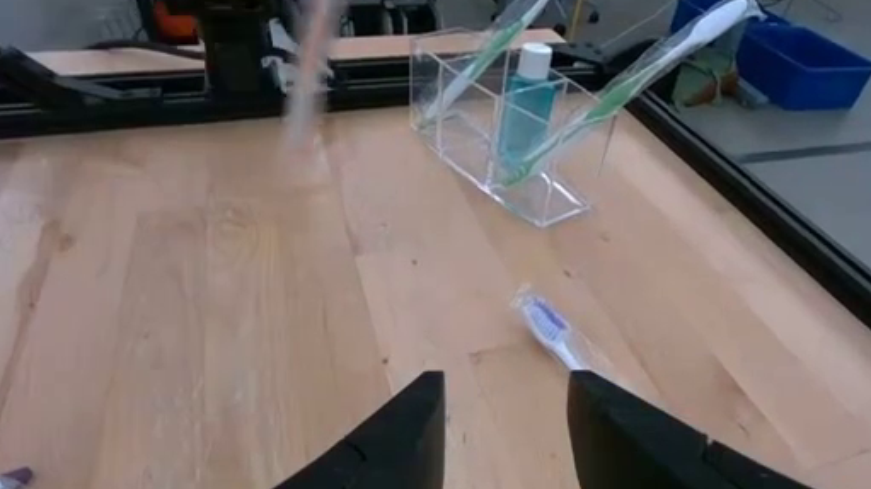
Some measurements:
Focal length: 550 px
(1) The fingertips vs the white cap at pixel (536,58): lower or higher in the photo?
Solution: lower
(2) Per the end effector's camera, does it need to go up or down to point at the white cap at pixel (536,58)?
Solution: up
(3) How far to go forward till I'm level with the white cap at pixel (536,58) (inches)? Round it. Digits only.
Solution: 13
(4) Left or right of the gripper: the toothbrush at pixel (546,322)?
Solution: right
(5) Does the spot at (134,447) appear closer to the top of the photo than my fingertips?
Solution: no
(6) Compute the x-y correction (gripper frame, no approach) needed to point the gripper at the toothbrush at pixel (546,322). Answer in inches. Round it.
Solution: 2 right / 3 down
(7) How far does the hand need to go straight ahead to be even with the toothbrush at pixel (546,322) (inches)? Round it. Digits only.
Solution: 8
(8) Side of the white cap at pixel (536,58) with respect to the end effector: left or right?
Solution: right
